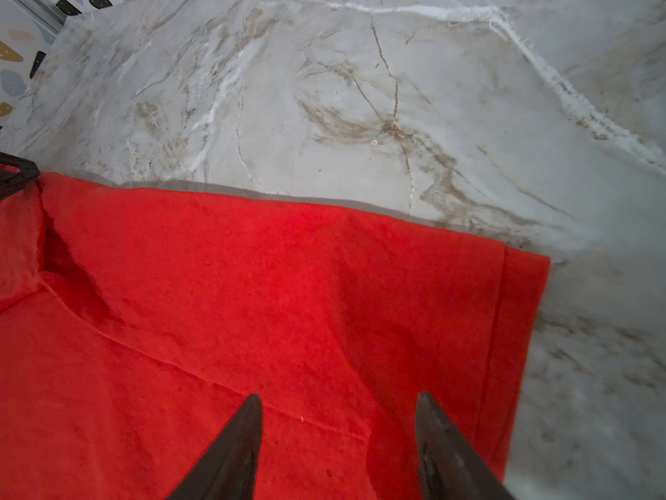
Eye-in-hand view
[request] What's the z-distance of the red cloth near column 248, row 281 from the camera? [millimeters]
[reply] 188 mm from the camera.
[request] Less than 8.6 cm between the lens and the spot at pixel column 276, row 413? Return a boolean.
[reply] false
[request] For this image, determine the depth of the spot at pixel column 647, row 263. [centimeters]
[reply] Looks like 11.8 cm.
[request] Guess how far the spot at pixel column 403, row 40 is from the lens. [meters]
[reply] It's about 0.206 m away.
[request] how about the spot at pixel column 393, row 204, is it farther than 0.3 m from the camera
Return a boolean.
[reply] false
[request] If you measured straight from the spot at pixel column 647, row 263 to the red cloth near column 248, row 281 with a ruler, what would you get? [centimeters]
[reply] My estimate is 20.6 cm.
